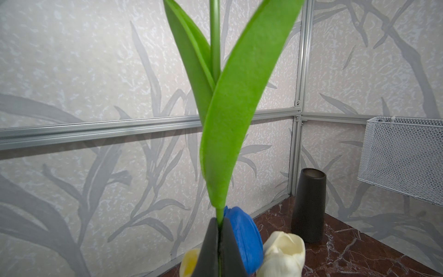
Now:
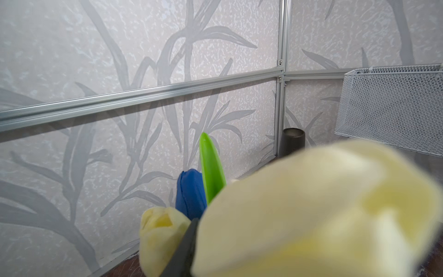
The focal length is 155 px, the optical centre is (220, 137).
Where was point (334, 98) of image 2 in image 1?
[354, 142]
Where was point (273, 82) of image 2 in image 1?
[290, 121]
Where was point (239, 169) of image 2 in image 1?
[251, 206]
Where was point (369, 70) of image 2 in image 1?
[392, 119]
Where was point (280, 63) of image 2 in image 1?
[298, 103]
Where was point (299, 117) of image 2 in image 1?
[316, 157]
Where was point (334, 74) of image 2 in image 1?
[354, 119]
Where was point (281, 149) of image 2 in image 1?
[298, 189]
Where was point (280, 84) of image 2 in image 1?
[297, 123]
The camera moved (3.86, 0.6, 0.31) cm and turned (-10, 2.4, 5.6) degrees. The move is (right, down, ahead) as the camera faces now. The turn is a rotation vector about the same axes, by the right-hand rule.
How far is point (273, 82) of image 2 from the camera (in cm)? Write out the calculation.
Match in image 1: (290, 121)
Lens distortion: small
Without the rotation = (290, 121) rotated by (10, -2.4, -5.6) degrees = (282, 87)
Disparity in x = 282 - 273 = 9 px, too small to triangulate
Depth by eye ≈ 70.8 cm
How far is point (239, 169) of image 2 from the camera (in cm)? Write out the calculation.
Match in image 1: (251, 206)
Lens distortion: small, but non-square pixels can throw off triangulation
Depth by eye ≈ 70.2 cm
